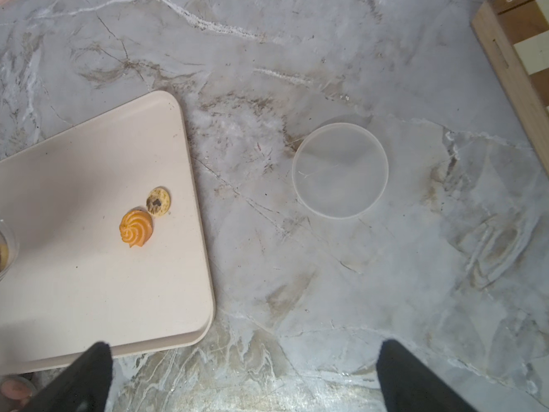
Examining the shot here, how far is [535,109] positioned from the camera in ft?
0.752

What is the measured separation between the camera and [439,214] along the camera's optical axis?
0.254m

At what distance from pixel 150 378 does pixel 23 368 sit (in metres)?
0.183

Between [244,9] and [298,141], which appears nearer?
[298,141]

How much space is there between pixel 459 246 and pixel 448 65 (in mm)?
151

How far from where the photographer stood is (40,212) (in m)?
0.346

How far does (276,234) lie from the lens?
280 millimetres

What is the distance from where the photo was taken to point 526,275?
0.238 m

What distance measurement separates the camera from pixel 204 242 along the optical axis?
28.7cm

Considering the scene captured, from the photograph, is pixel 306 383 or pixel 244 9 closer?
pixel 306 383

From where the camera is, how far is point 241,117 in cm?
30.1

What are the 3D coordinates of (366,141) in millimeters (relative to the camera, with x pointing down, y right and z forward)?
(-57, 85, 271)

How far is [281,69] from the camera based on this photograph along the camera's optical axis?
29.8 centimetres

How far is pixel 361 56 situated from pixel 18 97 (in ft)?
1.608

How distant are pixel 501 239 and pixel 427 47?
6.67 inches

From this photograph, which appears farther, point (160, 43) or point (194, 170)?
point (160, 43)

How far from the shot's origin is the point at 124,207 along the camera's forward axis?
31.7 centimetres

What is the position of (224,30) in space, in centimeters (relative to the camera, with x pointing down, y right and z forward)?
(-19.3, -6.0, 31.7)

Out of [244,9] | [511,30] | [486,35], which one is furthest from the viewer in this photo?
[244,9]

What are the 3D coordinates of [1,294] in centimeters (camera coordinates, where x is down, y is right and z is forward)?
(11.3, -37.6, 34.7)

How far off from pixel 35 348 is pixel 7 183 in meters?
0.220

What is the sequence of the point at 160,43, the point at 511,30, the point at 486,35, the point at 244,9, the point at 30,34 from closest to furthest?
the point at 511,30 → the point at 486,35 → the point at 244,9 → the point at 160,43 → the point at 30,34

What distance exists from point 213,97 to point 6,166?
33.5cm
